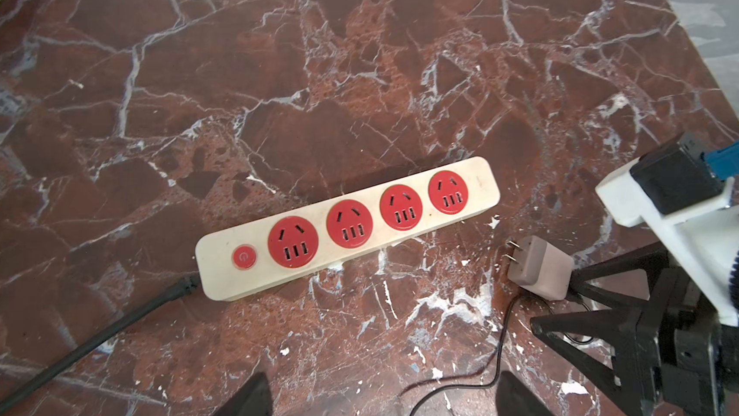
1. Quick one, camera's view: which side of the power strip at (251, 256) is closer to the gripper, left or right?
Right
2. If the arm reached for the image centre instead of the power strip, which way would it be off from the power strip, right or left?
Right
